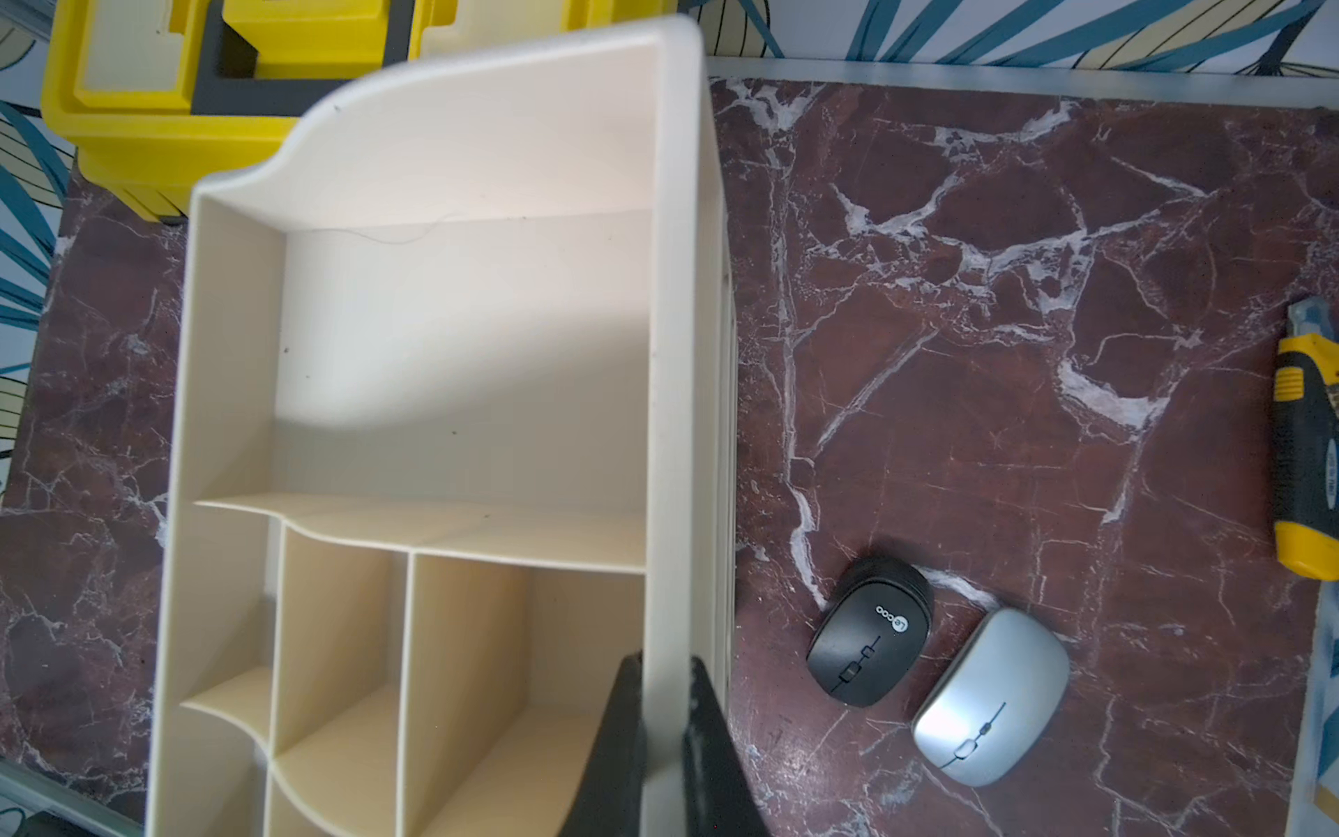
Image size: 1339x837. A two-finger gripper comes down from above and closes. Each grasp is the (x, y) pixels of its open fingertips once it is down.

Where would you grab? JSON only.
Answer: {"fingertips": [[813, 593], [921, 661]]}

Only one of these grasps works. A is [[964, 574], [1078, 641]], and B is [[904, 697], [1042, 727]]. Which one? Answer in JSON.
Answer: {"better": "B", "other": "slips"}

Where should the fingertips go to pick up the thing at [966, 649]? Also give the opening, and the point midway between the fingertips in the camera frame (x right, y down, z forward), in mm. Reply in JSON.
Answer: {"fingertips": [[932, 640], [1043, 743]], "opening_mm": 87, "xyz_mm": [222, 175, 317]}

